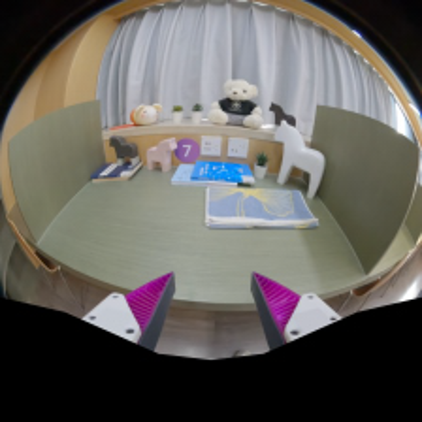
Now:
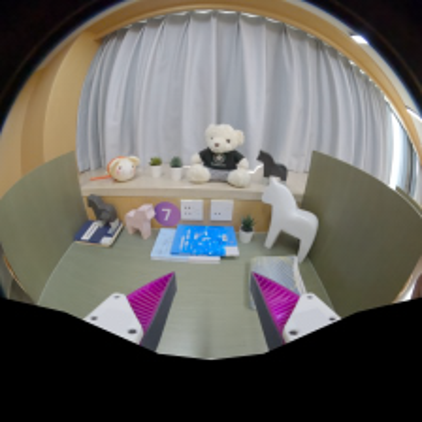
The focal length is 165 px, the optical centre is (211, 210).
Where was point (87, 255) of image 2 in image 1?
[104, 187]
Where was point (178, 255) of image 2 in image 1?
[197, 180]
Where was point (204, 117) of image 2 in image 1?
[221, 79]
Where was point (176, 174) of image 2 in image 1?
[196, 117]
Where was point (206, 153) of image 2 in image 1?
[224, 101]
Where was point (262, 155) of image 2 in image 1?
[274, 106]
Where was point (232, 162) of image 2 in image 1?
[247, 110]
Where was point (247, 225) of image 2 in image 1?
[262, 159]
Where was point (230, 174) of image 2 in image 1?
[246, 118]
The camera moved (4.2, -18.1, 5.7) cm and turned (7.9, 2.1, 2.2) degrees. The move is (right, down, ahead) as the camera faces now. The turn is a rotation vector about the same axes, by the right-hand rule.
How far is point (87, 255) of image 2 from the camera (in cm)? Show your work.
Match in image 1: (104, 187)
Lens distortion: too large to triangulate
Estimated depth ≈ 51.5 cm
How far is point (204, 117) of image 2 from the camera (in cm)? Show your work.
Match in image 1: (221, 79)
Lens distortion: too large to triangulate
Estimated depth ≈ 85.1 cm
